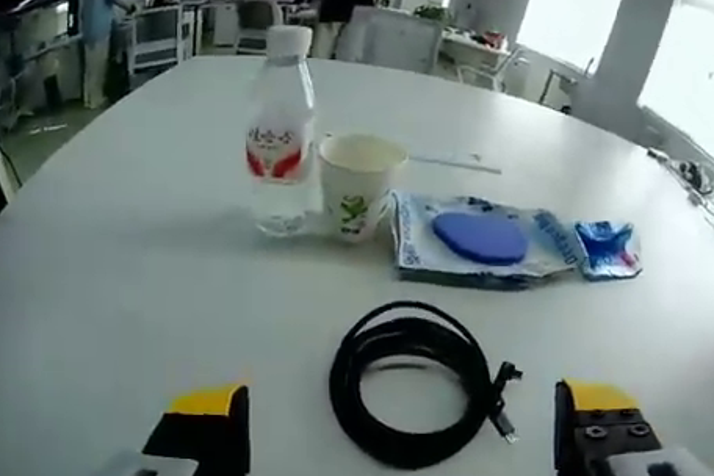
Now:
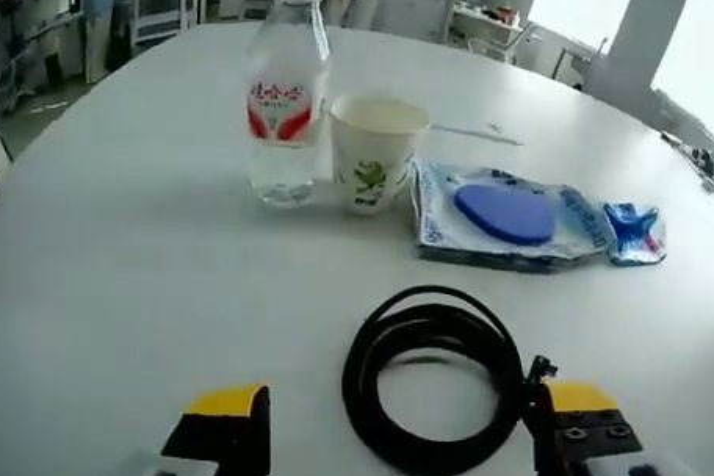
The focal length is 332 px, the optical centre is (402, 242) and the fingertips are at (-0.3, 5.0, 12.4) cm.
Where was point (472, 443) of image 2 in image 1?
[444, 436]
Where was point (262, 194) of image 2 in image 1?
[260, 225]
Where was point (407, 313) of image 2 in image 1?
[386, 326]
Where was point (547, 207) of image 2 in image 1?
[520, 230]
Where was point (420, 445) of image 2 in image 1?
[398, 438]
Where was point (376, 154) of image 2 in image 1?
[359, 189]
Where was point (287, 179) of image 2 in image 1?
[281, 212]
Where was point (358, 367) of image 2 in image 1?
[342, 373]
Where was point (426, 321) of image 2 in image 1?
[403, 333]
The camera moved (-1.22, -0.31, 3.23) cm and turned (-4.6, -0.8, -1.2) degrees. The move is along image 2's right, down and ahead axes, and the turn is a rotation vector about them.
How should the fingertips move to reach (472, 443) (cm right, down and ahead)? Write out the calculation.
Same point in image 1: (444, 436)
Lens distortion: too large to triangulate
Estimated depth ≈ 14.8 cm
Right of the camera ≈ 3.6 cm
Down from the camera ≈ 10.6 cm
From the fingertips = (right, down, depth) - fingertips = (3.6, 10.6, 14.8) - (-0.3, 5.0, 12.4) = (3.9, 5.6, 2.4) cm
Is that point where the fingertips would close? no
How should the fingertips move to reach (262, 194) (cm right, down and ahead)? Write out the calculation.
Same point in image 1: (260, 225)
Lens distortion: small
With the camera's turn undone = (260, 225) rotated by (4.6, 0.8, 1.2) degrees = (265, 195)
Parallax in x = 265 - 262 = 3 px, too small to triangulate
Estimated depth ≈ 24.2 cm
Right of the camera ≈ -11.1 cm
Down from the camera ≈ -3.7 cm
From the fingertips = (right, down, depth) - fingertips = (-11.1, -3.7, 24.2) - (-0.3, 5.0, 12.4) = (-10.8, -8.7, 11.8) cm
Is that point where the fingertips would close? no
